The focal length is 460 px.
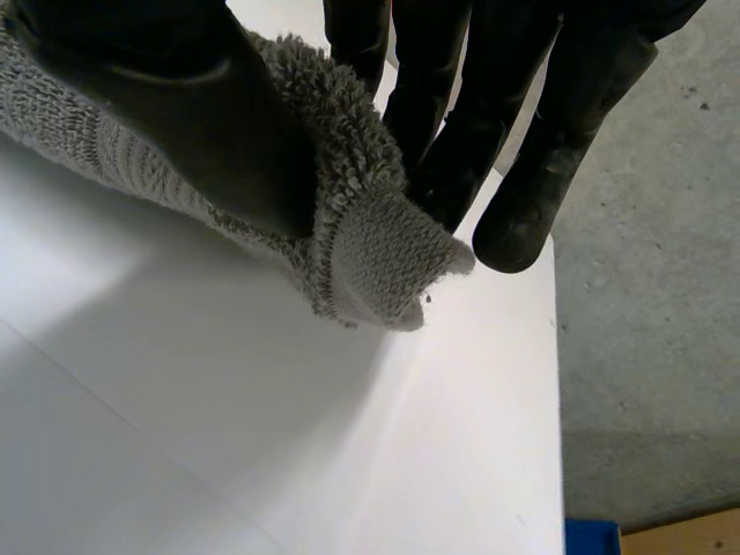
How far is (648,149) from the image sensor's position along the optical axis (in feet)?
1.753

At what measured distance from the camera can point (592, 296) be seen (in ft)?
2.110

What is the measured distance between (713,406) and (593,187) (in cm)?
38.7

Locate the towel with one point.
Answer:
[382,249]

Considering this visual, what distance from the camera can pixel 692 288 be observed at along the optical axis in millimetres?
593

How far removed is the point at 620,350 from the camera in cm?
66.8

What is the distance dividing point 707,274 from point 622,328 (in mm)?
127

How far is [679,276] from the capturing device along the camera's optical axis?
0.591 m

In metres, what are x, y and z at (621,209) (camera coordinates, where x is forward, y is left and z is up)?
(0.576, -0.325, 0.081)

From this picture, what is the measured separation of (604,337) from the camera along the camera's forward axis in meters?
0.667

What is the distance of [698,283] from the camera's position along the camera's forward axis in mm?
587

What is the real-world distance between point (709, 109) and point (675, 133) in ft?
0.121

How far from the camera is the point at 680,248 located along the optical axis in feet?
1.883

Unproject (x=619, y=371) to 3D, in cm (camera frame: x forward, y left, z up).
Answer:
(68.6, -38.4, -14.9)

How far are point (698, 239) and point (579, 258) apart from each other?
137mm
